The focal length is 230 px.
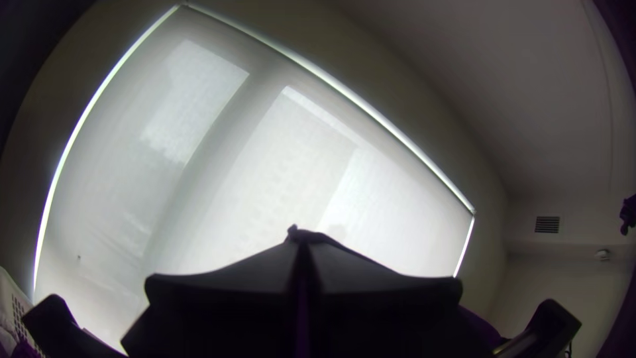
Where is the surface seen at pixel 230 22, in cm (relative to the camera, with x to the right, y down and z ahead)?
(-28.9, -64.7, 72.3)

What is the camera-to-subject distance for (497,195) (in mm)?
1144

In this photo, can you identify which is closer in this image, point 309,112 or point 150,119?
point 150,119

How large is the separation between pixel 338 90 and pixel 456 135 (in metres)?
0.73

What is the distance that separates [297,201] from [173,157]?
0.43 m

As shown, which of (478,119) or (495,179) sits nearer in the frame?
(478,119)

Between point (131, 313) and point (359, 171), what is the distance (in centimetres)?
99.2

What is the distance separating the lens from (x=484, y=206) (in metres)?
1.08

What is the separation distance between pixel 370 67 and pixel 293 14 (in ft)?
1.37

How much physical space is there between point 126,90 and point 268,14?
64.4 cm

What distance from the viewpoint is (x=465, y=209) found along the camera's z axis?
1020mm

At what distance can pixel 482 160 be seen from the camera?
109.9 centimetres

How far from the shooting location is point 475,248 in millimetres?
1031

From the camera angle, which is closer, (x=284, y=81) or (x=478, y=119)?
(x=284, y=81)

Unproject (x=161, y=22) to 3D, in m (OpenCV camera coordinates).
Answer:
(-0.586, -0.669, 0.639)

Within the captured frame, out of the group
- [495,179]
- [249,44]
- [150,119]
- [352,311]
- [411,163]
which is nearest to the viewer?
[352,311]

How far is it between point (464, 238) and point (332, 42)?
1.21 metres

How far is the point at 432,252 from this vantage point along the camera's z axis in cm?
92.5

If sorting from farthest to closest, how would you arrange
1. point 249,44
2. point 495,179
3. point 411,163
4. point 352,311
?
point 495,179, point 411,163, point 249,44, point 352,311

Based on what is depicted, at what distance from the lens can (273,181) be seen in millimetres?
736

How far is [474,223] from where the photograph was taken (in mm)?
1031

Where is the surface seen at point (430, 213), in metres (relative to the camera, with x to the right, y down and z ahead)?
(0.596, 0.141, 0.932)

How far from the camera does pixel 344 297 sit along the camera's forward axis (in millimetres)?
39
